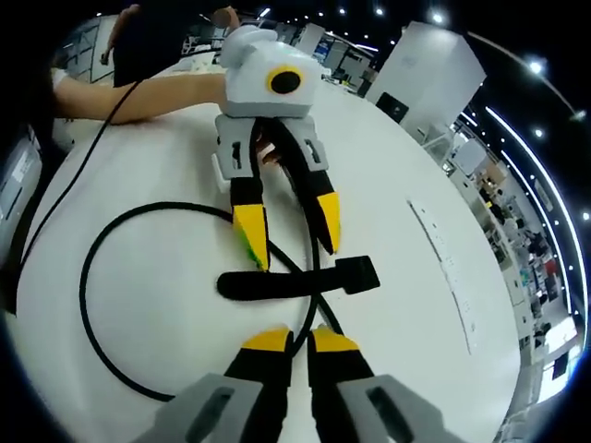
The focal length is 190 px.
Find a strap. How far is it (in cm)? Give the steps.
Location: (295, 278)
Opposite edges: (295, 266), (299, 296)
Apparent size = sqrt((299 - 295)^2 + (296 - 266)^2) = 30 px
Real size ≈ 2.4 cm
Distance from the camera = focal length * real size / apparent size = 190 * 2.4 / 30 = 15.2 cm
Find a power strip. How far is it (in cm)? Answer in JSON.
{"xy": [447, 271], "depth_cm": 23.6}
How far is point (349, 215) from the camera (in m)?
0.22
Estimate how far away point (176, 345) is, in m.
0.09
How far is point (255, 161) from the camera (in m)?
0.14
